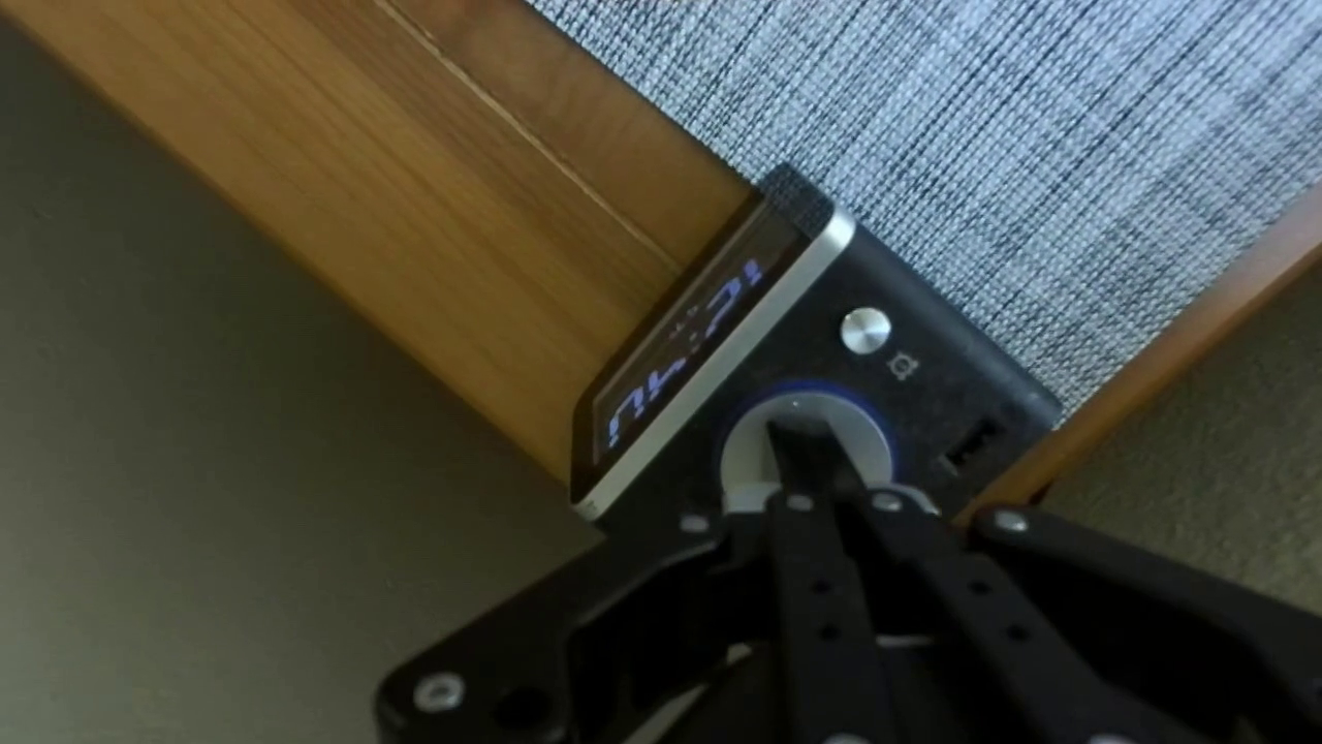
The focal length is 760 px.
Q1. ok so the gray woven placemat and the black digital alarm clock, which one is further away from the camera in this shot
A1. The farther one is the gray woven placemat.

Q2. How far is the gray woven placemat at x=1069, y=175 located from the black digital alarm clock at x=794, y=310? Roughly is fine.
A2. Somewhere around 10 centimetres.

